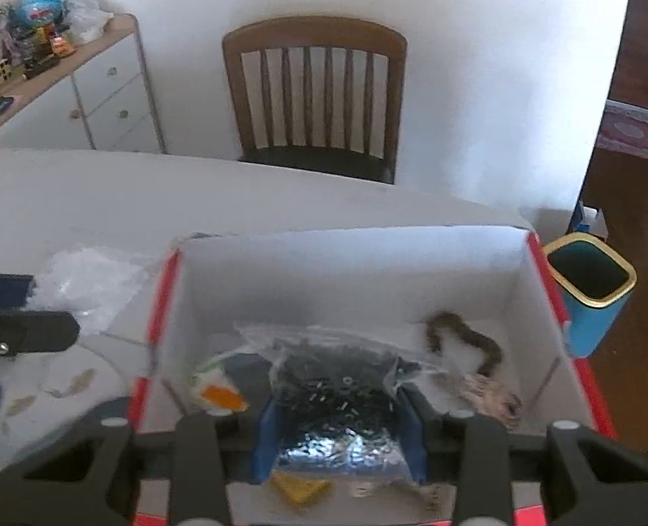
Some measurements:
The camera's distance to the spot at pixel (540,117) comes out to 45 inches.
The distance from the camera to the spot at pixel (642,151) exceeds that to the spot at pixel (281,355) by 75 inches.
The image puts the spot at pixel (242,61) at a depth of 44 inches.
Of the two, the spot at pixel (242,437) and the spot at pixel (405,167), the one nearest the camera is the spot at pixel (242,437).
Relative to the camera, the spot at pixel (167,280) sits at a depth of 13 inches.
